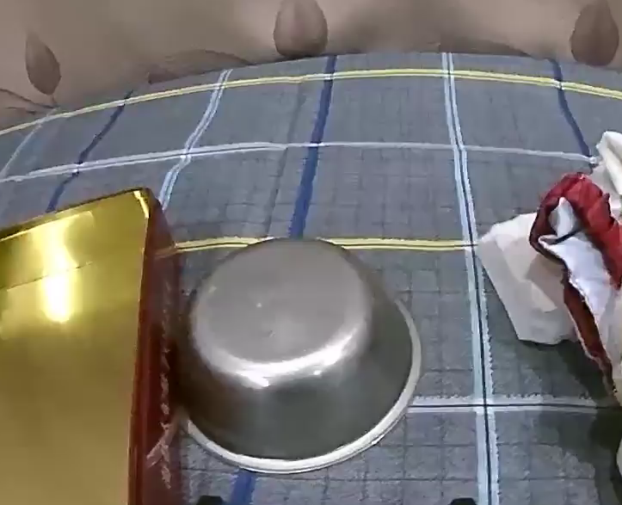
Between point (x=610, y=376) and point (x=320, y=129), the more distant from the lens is point (x=320, y=129).
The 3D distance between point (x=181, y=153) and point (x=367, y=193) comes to 160 millimeters.
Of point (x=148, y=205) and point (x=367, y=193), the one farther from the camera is point (x=367, y=193).
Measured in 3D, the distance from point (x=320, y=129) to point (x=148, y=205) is 173 millimeters.
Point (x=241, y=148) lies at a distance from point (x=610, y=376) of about 306 millimeters.
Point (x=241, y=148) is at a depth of 405 millimeters.
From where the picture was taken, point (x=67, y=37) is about 490 millimeters away.
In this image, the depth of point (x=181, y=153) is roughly 414 millimeters.
